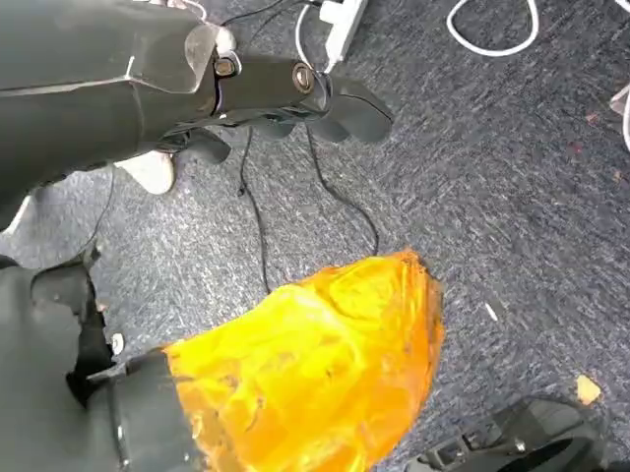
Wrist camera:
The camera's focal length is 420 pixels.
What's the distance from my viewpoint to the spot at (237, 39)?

39.7 inches

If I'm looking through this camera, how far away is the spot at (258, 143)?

35.5 inches

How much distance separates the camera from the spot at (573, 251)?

22.7 inches

